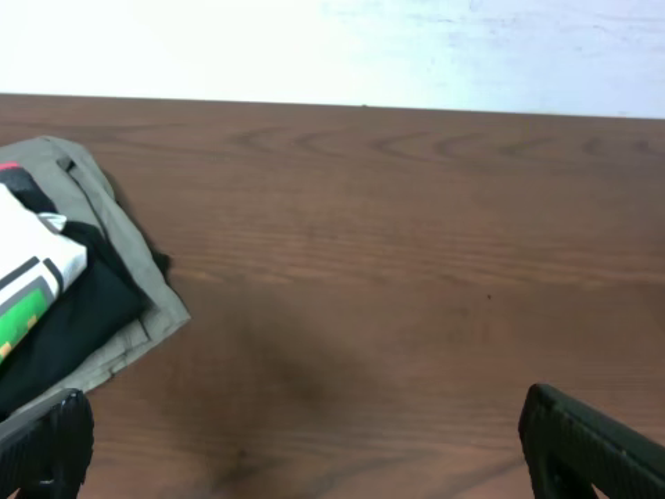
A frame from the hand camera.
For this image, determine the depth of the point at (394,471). 374 mm
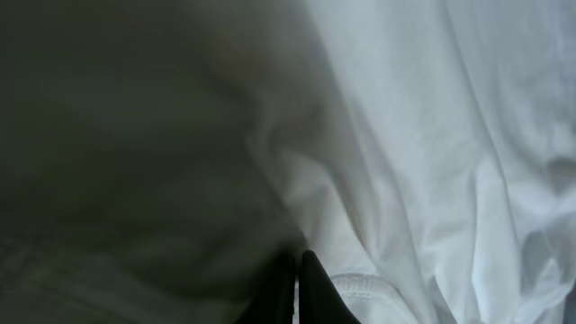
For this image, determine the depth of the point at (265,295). 67 mm
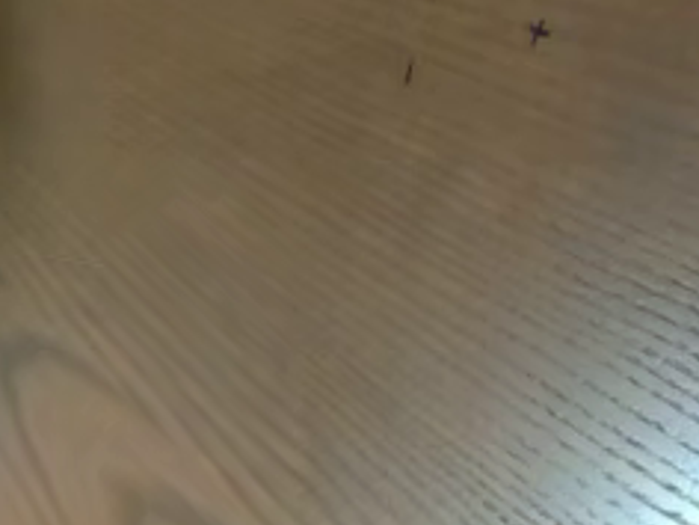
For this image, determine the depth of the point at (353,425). 260 mm
